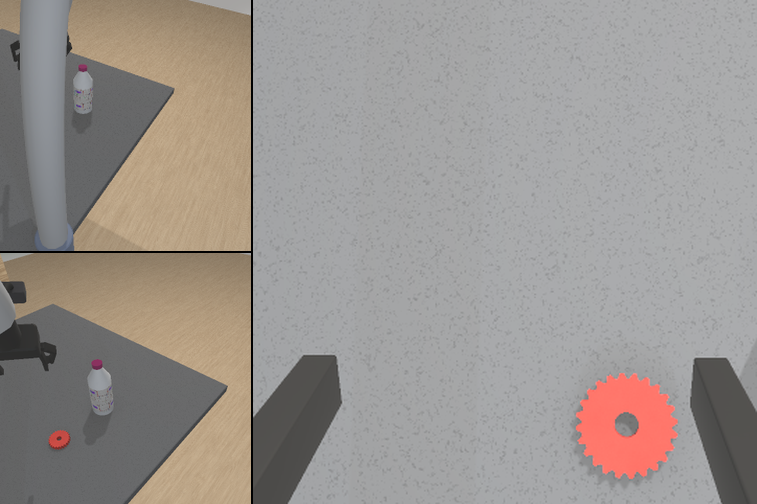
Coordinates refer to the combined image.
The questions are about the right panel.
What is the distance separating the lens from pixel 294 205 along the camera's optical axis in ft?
1.515

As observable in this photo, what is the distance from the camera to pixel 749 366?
0.386 m

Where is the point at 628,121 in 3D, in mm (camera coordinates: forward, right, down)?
(430, 83, -88)

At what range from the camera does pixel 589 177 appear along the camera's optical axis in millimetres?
428

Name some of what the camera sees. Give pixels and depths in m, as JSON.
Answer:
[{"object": "gear", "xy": [633, 446], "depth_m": 0.379}]

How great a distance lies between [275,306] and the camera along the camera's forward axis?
44.9 centimetres

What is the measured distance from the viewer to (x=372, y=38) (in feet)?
1.567

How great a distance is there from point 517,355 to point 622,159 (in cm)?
14.5

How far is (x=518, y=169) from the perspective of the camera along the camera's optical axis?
43.8 centimetres

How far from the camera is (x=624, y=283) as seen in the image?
16.13 inches

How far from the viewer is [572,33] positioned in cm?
45.0

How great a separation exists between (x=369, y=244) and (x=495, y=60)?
0.508 ft

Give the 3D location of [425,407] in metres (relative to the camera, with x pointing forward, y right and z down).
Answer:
(0.418, -0.049, 0.097)
